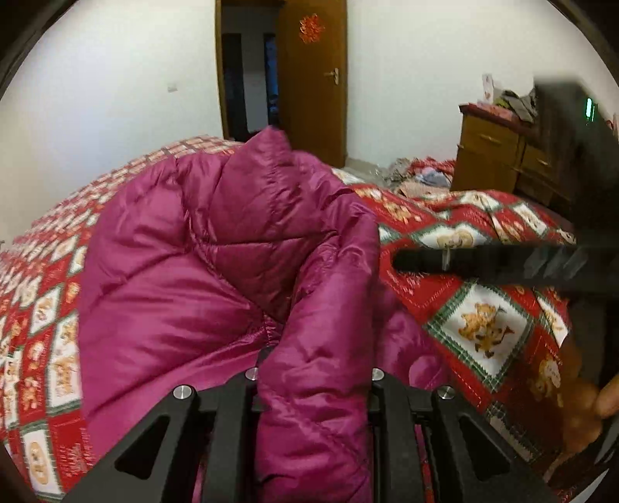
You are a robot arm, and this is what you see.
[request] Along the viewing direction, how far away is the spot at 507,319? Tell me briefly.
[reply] It's roughly 173mm from the lens.
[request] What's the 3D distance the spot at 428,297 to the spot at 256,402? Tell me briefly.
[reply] approx 199mm
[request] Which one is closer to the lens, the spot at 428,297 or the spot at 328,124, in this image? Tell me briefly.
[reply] Closer: the spot at 428,297
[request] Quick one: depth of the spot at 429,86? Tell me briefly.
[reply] About 1233mm from the camera.
